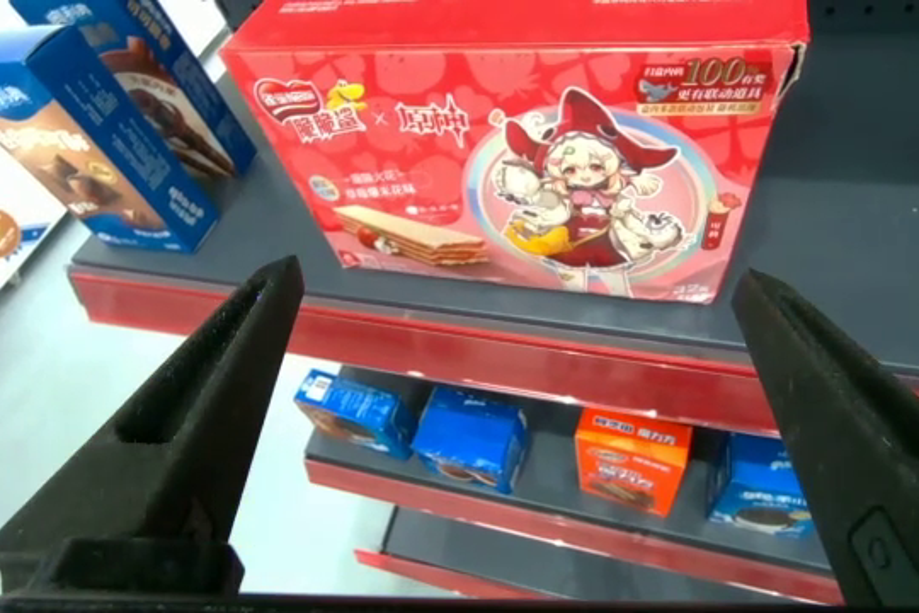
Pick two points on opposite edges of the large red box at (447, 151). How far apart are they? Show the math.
Physical size ≈ 22.4 cm
Edges: (276, 151), (761, 151)
Apparent size = 761 − 276 = 485 px
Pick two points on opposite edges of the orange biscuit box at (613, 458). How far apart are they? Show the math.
Physical size ≈ 10.3 cm
Edges: (576, 451), (682, 472)
Apparent size = √((682 − 576)² + (472 − 451)²) = 108 px
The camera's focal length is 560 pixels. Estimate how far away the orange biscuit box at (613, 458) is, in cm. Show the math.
Depth = focal length × physical size / apparent size = 560 × 10.3 / 108 = 53.4 cm
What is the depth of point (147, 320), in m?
0.411
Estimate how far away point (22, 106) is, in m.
0.309
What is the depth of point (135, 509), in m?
0.070
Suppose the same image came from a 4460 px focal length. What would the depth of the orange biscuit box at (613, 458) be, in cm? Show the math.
Depth = focal length × physical size / apparent size = 4460 × 10.3 / 108 = 425.4 cm
